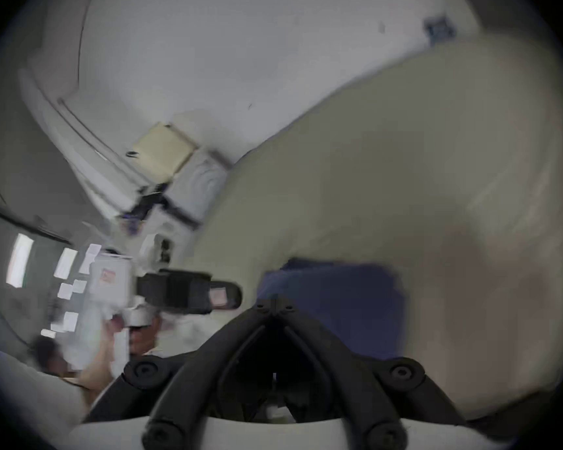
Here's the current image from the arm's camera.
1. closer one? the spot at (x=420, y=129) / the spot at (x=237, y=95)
The spot at (x=420, y=129).
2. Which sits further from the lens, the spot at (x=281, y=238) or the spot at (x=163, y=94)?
The spot at (x=163, y=94).
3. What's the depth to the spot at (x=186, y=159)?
55.3 in.
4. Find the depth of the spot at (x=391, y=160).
10.5 in.
